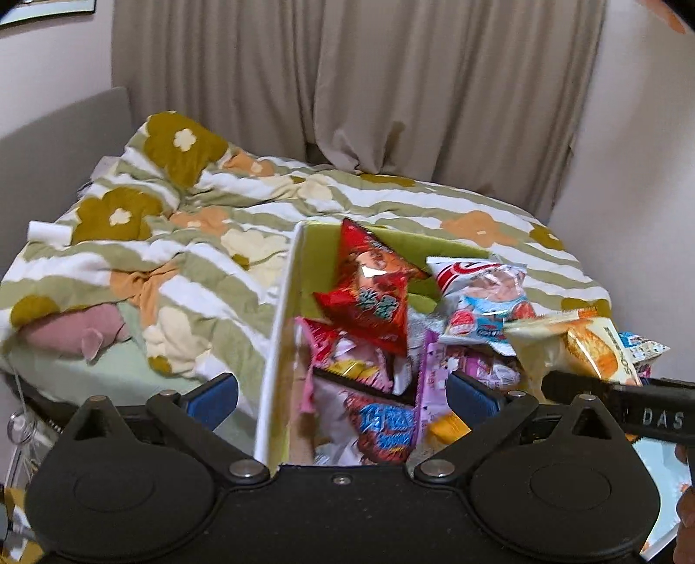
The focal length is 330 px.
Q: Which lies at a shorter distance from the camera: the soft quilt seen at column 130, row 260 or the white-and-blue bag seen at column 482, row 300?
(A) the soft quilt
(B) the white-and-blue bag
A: B
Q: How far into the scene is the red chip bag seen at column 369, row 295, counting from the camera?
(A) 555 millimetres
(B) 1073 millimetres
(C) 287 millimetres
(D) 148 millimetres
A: C
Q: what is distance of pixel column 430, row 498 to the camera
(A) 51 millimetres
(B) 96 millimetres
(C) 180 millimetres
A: A
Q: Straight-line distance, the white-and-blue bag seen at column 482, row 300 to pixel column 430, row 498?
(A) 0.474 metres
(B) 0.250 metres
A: B
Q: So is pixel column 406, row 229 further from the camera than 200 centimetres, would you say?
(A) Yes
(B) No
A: B
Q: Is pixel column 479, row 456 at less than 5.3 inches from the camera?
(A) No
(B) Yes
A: B
